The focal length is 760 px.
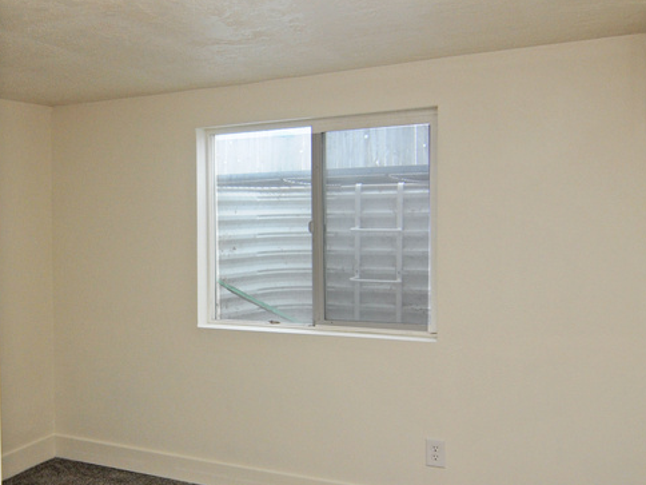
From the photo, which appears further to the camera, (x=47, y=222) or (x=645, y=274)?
(x=47, y=222)

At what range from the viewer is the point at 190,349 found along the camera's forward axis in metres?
4.17

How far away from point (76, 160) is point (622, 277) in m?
2.98

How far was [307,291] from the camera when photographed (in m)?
4.10

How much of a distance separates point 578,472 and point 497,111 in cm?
161

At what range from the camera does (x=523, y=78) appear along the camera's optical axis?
3516mm

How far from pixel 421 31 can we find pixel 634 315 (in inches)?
57.6

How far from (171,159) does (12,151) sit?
94cm

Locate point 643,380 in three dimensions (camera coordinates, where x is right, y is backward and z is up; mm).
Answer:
(1305, -3326, -577)

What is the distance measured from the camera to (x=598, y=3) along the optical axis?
286cm

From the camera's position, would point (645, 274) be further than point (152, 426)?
No

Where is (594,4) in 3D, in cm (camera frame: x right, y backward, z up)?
(92, -288, 82)

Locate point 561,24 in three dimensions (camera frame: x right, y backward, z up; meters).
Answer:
(0.89, -3.13, 0.82)

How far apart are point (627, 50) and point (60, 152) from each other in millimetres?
3037

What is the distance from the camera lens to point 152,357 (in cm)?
427

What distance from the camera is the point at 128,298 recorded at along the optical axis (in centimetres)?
433

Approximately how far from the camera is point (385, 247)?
390 cm

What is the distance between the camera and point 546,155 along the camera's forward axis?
3489 mm

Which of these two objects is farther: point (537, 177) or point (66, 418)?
point (66, 418)

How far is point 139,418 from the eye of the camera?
430 cm

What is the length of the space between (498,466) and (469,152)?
143 cm
